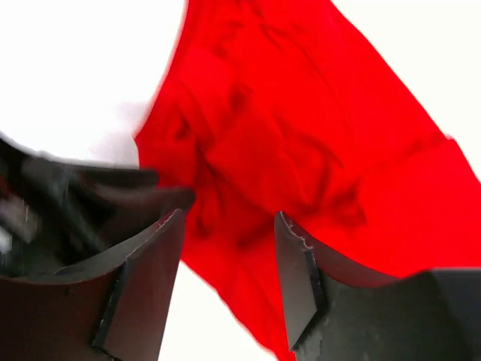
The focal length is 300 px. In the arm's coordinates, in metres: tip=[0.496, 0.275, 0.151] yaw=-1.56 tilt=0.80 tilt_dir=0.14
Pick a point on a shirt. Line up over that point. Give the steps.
Shirt: pixel (315, 143)
Going straight down, the gripper lands at: (250, 193)
Offset right in the image ≈ 0.053 m
Offset up in the image ≈ 0.042 m
Image right, in the arm's axes = (cos(yaw), sin(yaw)) = (cos(-1.56), sin(-1.56)) = (0.011, -1.000)
Image up, in the arm's axes = (-sin(yaw), cos(yaw)) = (1.000, 0.011)
Move = offset right × image right + offset up × image up = 0.053 × (0.011, -1.000) + 0.042 × (1.000, 0.011) = (0.043, -0.053) m
Target = tip + move = (0.496, 0.275) + (0.043, -0.053) = (0.539, 0.222) m
Length of the move = √(0.043² + (-0.053)²) = 0.068 m
Lined up to begin with (within 0.02 m)? 0.068 ≥ 0.02, so no
